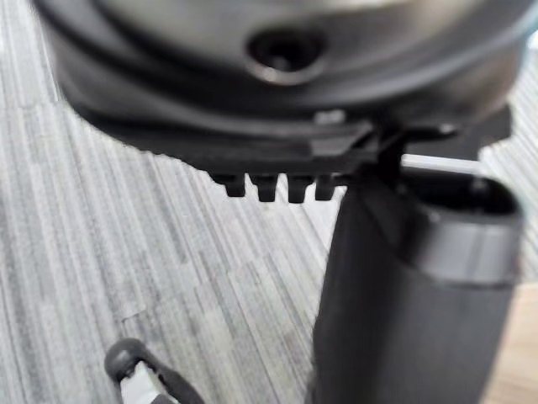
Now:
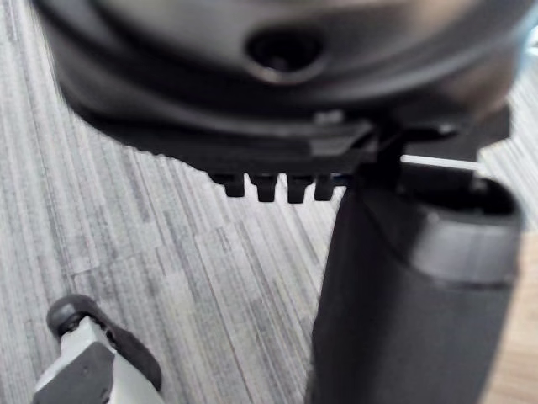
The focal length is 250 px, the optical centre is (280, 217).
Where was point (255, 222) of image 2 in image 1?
[282, 254]
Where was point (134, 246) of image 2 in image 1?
[174, 287]
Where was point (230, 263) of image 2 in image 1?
[262, 297]
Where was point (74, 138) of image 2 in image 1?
[115, 188]
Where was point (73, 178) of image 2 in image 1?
[118, 227]
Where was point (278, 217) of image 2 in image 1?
[304, 247]
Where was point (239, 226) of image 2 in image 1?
[268, 260]
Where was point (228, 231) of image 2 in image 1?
[257, 265]
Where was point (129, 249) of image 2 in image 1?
[170, 290]
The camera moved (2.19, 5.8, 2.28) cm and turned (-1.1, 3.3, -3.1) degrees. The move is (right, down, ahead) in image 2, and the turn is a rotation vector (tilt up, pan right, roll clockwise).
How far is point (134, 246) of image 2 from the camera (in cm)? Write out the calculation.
Match in image 1: (174, 287)
Lens distortion: small
Corrected for the turn = (174, 287) rotated by (1.1, -3.3, 3.1) degrees = (154, 277)
Shift in y = 277 - 246 = 31 px
Pixels from centre = 277 - 217 = 60 px
Depth = (focal length * move down - pixels from centre * move ahead) / shift = (250 * 5.8 - 60 * 2.28) / 31 = (1450 - 136.8) / 31 = 1313.2 / 31 = 42.4 cm
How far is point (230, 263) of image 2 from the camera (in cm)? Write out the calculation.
Match in image 1: (262, 297)
Lens distortion: small
Corrected for the turn = (262, 297) rotated by (1.1, -3.3, 3.1) degrees = (243, 291)
Shift in y = 291 - 263 = 28 px
Pixels from centre = 291 - 217 = 74 px
Depth = (focal length * move down - pixels from centre * move ahead) / shift = (250 * 5.8 - 74 * 2.28) / 28 = (1450 - 168.72) / 28 = 1281.28 / 28 = 45.8 cm
